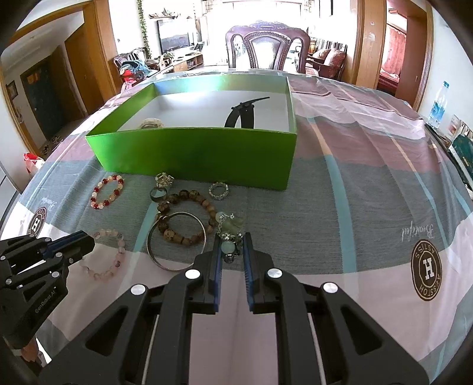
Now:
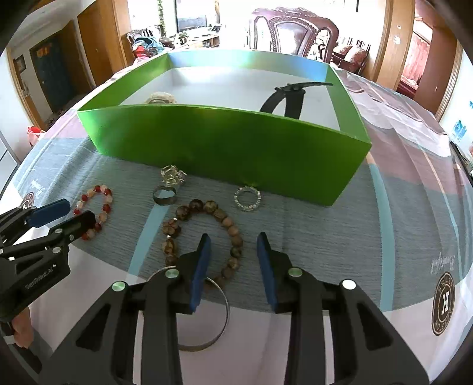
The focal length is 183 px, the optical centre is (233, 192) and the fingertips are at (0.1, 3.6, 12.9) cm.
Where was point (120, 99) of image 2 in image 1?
[118, 125]
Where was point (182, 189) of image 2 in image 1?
[171, 189]
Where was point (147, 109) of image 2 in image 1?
[142, 133]
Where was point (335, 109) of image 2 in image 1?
[288, 115]
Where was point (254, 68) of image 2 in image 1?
[225, 90]
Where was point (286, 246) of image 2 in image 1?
[249, 222]
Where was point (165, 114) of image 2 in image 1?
[156, 137]
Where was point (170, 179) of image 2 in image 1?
[162, 182]
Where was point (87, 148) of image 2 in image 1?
[93, 166]
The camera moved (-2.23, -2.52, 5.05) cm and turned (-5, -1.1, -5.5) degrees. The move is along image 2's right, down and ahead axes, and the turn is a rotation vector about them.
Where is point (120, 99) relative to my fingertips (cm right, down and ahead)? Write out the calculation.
Same point in image 1: (118, 125)
Lens distortion: too large to triangulate
Depth ≈ 19.2 cm
Right of the camera ≈ -15.7 cm
Down from the camera ≈ -12.9 cm
Offset = (right, down, depth) - fingertips = (-15.7, -12.9, 19.2) - (0.1, 3.6, 12.9) = (-15.8, -16.5, 6.3) cm
Is that point where the fingertips would close? no
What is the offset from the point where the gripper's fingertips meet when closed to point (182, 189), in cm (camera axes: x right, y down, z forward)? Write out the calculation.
Same point in image 1: (171, 189)
Lens distortion: small
With the camera's turn undone = (171, 189) rotated by (5, 1.1, 5.5) degrees = (176, 167)
Shift in y = 167 - 189 = -22 px
Pixels from centre = 167 - 192 = -25 px
Depth = (focal length * move down - pixels from centre * move ahead) / shift = (183 * (-2.52) - (-25) * 5.05) / (-22) = (-461.16 - (-126.25)) / (-22) = -334.91 / (-22) = 15.2 cm
Right of the camera ≈ -4.4 cm
Down from the camera ≈ -0.3 cm
Offset = (right, down, depth) - fingertips = (-4.4, -0.3, 15.2) - (0.1, 3.6, 12.9) = (-4.5, -3.9, 2.3) cm
Is that point where the fingertips would close? no
